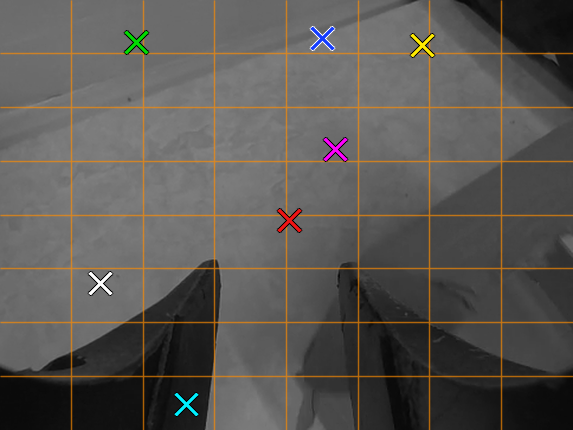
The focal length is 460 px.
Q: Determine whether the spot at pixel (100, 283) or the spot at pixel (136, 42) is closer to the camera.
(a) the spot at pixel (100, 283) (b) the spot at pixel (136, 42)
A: (a)
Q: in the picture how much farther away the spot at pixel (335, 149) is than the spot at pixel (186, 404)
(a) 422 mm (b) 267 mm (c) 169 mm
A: (a)
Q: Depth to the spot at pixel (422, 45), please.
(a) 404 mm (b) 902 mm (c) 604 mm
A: (c)
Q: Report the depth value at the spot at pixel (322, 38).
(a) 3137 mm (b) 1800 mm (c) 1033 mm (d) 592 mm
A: (d)
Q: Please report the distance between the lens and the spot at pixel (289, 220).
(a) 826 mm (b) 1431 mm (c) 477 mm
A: (c)
